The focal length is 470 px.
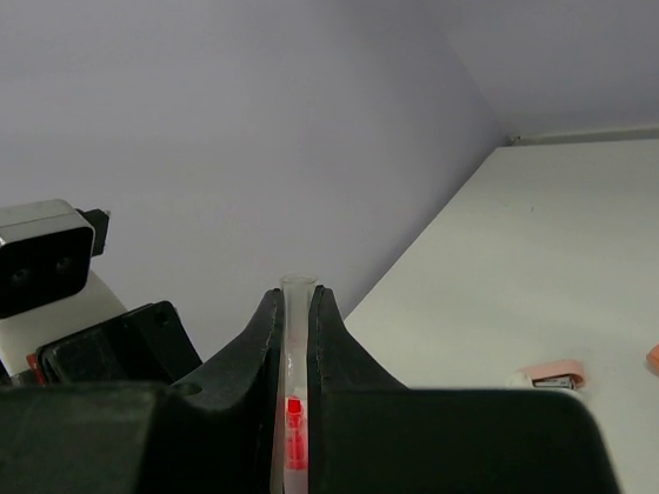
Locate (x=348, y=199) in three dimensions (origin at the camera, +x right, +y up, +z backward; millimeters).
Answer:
(31, 77, -755)

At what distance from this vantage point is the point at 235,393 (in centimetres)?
7.1

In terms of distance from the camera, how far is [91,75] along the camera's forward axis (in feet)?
1.930

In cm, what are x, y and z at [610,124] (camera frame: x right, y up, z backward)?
(40.4, 17.7, -66.9)

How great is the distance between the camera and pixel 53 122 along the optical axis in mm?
579

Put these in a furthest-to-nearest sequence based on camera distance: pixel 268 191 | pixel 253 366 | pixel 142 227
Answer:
pixel 268 191 → pixel 142 227 → pixel 253 366

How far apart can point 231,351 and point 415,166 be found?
73.5cm

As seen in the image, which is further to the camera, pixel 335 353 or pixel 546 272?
pixel 546 272

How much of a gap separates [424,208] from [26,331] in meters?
0.689

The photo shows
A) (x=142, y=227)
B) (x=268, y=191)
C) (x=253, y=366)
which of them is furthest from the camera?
(x=268, y=191)

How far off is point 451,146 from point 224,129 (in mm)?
394

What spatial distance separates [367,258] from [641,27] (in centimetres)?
47.3

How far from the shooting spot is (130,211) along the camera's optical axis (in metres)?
0.634

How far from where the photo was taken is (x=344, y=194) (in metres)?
0.751

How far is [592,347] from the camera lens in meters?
0.433

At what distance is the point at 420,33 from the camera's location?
2.490ft

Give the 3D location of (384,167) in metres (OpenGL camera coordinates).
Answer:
(0.090, 0.131, -0.771)

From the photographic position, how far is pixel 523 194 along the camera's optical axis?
675mm

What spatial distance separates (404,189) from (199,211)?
1.118ft

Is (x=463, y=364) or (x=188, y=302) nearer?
(x=463, y=364)

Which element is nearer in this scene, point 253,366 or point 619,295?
point 253,366

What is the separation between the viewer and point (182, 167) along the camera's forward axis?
65.2 cm

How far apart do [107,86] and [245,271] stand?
12.48 inches
